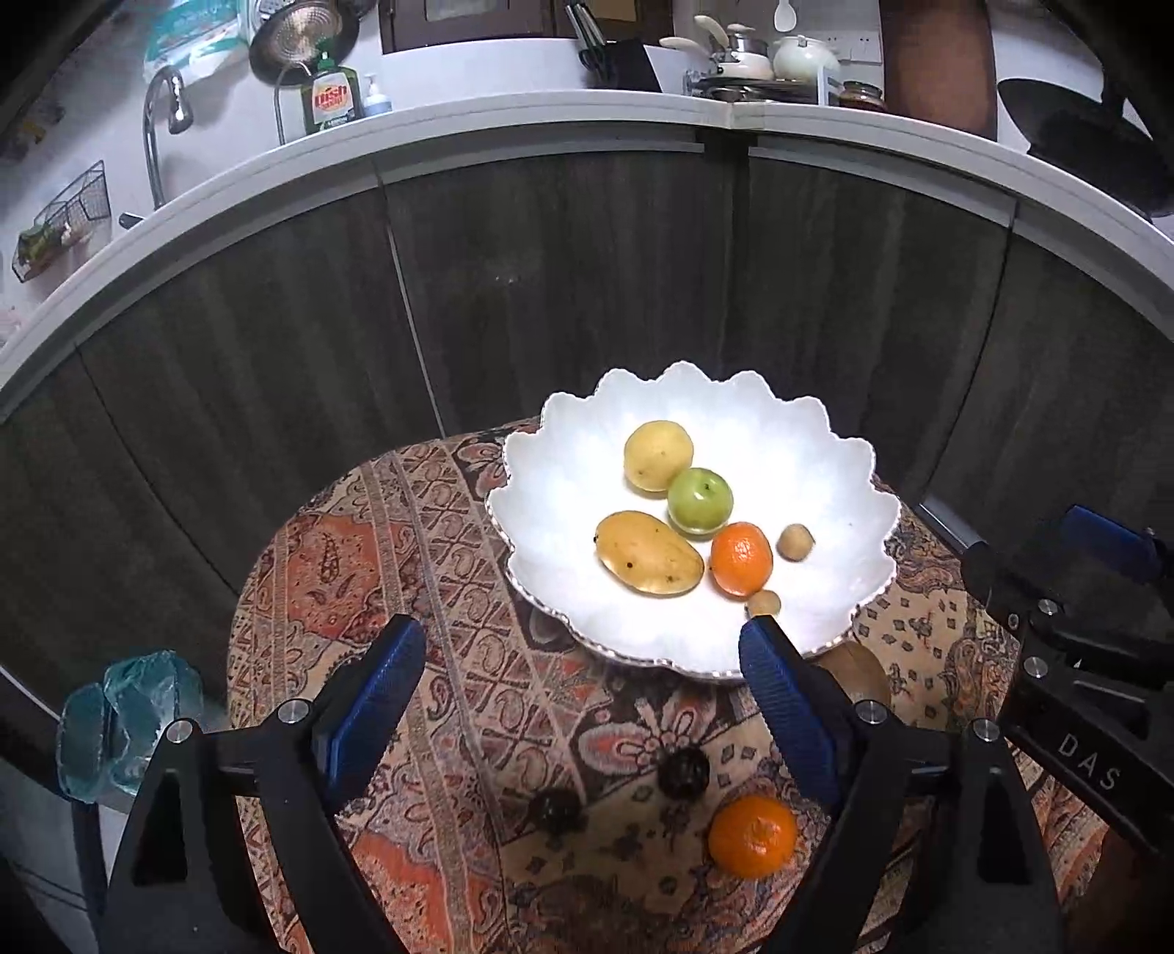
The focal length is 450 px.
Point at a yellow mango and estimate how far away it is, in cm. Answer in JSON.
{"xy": [648, 552], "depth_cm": 28.2}
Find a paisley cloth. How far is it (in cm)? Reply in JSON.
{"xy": [456, 558], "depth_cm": 33.6}
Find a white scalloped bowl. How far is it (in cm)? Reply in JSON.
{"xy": [844, 470], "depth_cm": 31.1}
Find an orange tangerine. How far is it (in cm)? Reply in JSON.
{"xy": [742, 558], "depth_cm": 26.9}
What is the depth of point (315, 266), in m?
0.35
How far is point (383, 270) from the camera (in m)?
0.39
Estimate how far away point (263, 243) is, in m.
0.31
